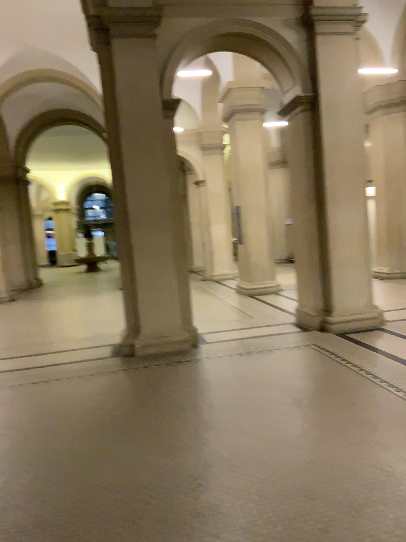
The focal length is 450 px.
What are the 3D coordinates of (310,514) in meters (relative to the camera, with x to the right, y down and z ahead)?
(0.55, 1.27, 2.29)

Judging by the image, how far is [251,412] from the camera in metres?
3.64

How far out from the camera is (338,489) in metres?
2.49

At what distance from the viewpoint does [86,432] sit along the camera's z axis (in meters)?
3.54

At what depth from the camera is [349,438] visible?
3064mm

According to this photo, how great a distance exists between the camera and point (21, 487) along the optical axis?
280 centimetres

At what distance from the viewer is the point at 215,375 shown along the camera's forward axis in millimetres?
4695

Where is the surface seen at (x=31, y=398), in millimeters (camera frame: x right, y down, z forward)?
(-1682, 1312, 4449)

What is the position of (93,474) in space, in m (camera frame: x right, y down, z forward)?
(-0.69, 1.33, 2.87)

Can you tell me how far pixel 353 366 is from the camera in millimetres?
4594

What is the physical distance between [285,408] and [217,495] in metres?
1.28

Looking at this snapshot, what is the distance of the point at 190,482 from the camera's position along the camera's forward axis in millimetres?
2686

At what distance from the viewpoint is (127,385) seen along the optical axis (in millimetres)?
4582

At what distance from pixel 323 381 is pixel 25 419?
2.71 m
